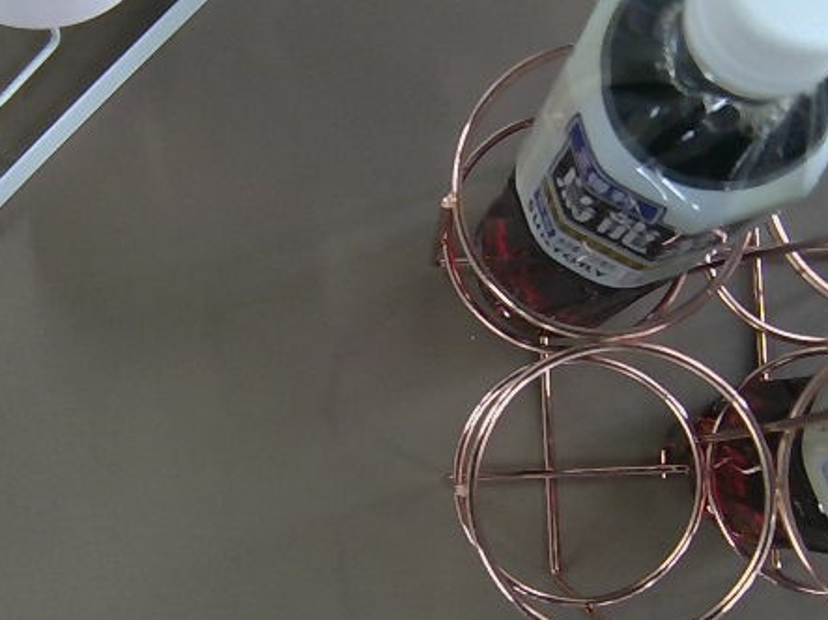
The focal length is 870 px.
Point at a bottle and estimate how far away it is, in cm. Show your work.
Location: (694, 112)
Opposite edges: (572, 53), (814, 182)
Size in pixels = √((814 - 572)² + (182 - 53)²) = 274 px
Real size ≈ 5.9 cm
Depth = focal length × real size / size in pixels = 870 × 5.9 / 274 = 18.7 cm
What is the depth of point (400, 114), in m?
0.367
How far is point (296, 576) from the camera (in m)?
0.362
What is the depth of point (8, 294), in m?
0.371
